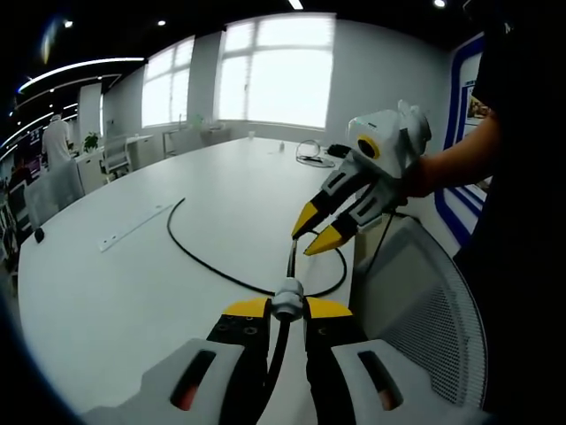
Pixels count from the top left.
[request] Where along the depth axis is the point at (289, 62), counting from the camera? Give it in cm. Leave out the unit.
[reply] 194.4
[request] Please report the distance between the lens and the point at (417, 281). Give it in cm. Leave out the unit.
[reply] 23.1
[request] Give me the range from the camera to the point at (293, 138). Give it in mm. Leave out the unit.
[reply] 2429
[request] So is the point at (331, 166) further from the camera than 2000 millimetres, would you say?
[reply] No.
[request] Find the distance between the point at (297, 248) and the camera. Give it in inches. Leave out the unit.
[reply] 17.4
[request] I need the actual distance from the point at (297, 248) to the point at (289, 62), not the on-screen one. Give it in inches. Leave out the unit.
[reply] 104.0
